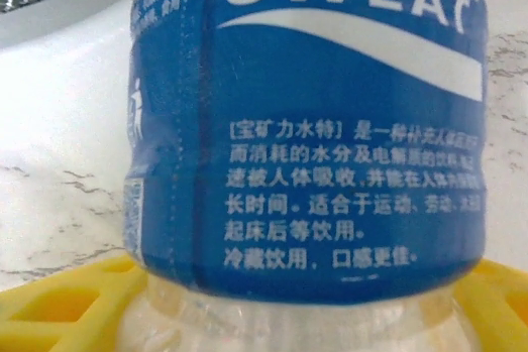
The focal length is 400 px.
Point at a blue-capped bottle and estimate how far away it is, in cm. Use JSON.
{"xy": [305, 188], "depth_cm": 5.6}
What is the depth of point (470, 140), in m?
0.071
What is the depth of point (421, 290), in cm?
6.1
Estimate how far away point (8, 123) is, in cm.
9.8
